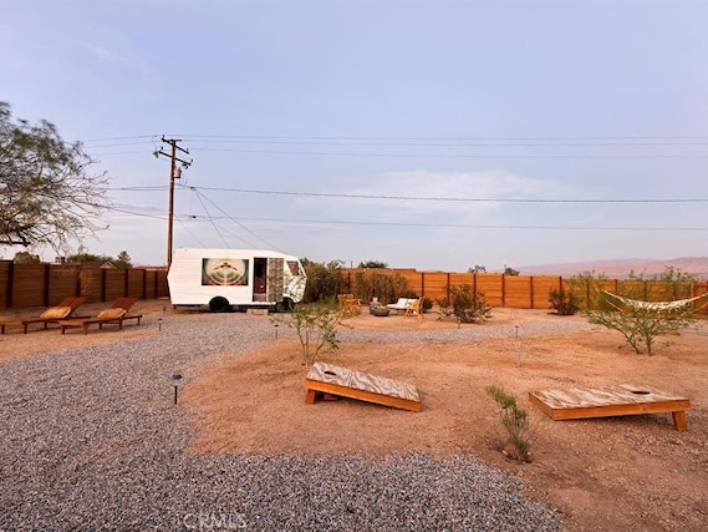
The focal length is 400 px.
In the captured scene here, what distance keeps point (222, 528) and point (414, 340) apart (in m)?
7.15

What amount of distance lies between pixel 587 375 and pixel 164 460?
563 cm

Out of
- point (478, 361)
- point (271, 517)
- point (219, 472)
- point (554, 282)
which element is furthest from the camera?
point (554, 282)

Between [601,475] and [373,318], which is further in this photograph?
[373,318]

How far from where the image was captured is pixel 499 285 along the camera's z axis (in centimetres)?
1970

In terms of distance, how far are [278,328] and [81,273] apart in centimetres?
1038

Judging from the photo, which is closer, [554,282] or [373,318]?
[373,318]

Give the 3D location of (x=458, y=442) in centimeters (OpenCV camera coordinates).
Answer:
(88, 150, 343)

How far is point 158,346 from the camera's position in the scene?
7550mm

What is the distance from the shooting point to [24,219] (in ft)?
34.9

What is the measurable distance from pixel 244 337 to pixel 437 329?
17.5 ft

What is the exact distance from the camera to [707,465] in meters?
3.20

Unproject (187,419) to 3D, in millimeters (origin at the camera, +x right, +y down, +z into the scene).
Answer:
(-1624, 1491, 3824)

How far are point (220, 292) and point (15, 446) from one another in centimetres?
1145

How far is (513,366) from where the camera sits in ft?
20.7

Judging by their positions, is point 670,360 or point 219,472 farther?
point 670,360

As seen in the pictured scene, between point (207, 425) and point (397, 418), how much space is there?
181cm

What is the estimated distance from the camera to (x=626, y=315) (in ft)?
25.6

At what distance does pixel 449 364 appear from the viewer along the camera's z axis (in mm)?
6341

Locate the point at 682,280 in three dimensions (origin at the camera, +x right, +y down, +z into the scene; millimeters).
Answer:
(6119, 285, 7711)

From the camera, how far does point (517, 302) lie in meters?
19.6

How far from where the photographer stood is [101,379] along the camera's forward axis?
17.0 ft

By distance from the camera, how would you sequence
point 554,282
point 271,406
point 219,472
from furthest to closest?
1. point 554,282
2. point 271,406
3. point 219,472
